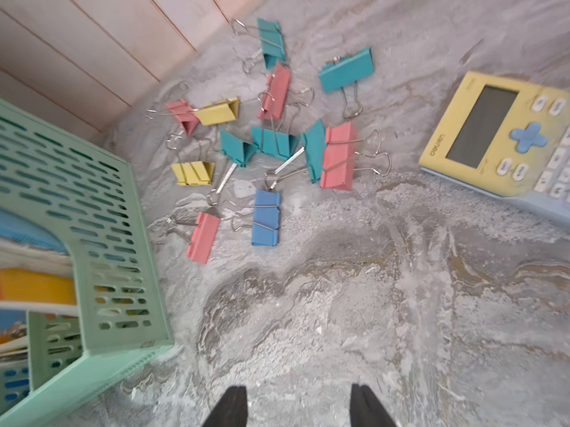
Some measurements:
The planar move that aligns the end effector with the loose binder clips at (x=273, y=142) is 3.1cm to the left and 4.6cm up.
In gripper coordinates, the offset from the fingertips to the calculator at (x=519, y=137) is 15.5cm to the right, 6.3cm up and 14.7cm forward.
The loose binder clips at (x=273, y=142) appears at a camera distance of 28.9cm.
